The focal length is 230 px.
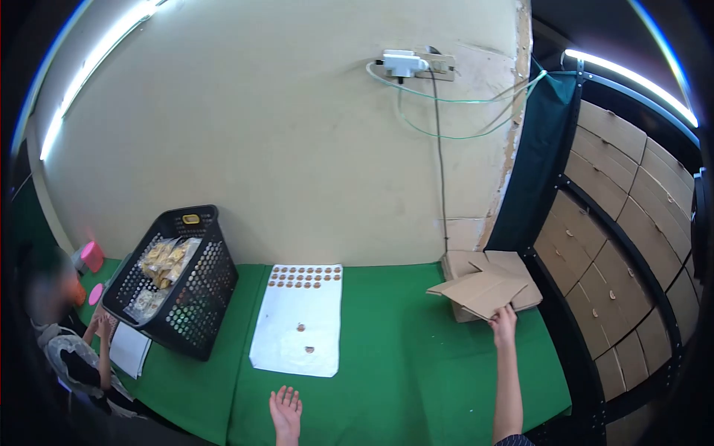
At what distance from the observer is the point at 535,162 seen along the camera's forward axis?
640 millimetres

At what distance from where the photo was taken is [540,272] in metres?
0.746

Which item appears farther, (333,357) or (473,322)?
(473,322)

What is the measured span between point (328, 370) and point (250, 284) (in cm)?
51.3

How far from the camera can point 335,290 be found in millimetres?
879

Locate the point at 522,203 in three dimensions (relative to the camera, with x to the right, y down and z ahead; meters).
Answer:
(0.655, -0.095, 0.753)

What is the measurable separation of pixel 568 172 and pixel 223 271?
139.5 centimetres

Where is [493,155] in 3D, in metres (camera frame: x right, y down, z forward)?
(0.451, -0.240, 0.655)

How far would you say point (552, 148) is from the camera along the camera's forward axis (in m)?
0.582

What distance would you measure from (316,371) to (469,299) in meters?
0.518

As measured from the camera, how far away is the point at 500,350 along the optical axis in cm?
37.9

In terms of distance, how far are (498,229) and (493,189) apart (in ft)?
0.729

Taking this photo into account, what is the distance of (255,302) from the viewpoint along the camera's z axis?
821 mm

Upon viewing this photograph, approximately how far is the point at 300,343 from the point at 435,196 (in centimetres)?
69.0

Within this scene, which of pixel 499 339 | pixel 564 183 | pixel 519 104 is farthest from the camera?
pixel 564 183

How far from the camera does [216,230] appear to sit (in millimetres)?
722

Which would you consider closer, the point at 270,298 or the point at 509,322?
the point at 509,322

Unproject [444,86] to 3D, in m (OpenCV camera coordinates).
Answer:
(0.232, -0.388, 0.516)

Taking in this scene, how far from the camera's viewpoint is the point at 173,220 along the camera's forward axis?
2.603 feet

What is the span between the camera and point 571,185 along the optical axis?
1.958ft

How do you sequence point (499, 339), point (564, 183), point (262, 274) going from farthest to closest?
point (262, 274), point (564, 183), point (499, 339)

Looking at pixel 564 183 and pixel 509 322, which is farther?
pixel 564 183

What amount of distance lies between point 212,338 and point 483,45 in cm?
129.3
